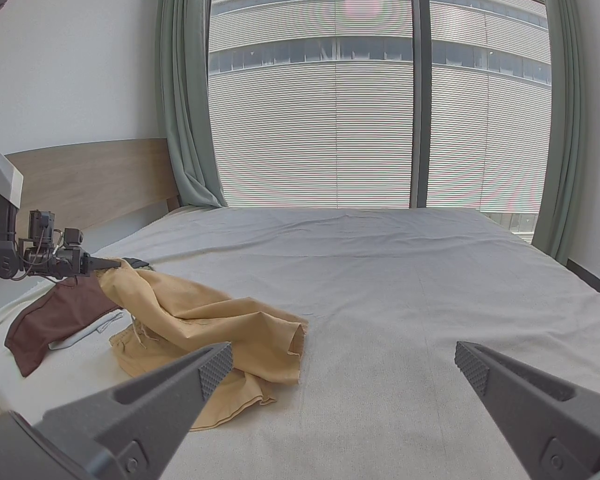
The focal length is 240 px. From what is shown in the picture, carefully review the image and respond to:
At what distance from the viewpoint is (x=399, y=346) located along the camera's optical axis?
0.410 meters

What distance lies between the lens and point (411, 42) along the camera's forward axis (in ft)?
3.644

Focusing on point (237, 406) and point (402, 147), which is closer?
point (237, 406)

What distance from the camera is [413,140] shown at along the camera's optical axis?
1291 mm

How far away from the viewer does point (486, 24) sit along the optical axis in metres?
0.866

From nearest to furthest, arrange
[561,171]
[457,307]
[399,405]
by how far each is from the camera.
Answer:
[399,405], [457,307], [561,171]

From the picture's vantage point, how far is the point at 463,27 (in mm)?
921

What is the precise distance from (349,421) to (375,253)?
0.588 m

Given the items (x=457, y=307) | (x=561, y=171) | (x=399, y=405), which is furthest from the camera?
(x=561, y=171)

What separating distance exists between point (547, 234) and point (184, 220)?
2291mm

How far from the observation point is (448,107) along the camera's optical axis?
3.689 ft

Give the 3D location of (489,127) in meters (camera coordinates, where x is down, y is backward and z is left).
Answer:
(-0.688, -1.094, -1.142)

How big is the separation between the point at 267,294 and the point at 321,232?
47.3cm

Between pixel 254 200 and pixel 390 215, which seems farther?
pixel 254 200

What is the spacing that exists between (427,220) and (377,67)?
3.246 feet

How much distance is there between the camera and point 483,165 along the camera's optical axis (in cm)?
118.3

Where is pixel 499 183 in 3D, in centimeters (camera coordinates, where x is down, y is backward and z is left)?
(-35.2, -118.8, -126.8)

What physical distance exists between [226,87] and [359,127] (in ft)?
2.936

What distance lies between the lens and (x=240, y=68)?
1333mm

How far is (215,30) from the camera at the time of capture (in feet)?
4.167

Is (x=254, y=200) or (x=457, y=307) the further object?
(x=254, y=200)

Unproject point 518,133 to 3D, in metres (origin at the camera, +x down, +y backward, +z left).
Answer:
(-0.667, -1.045, -1.356)

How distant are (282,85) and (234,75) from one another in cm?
32.9
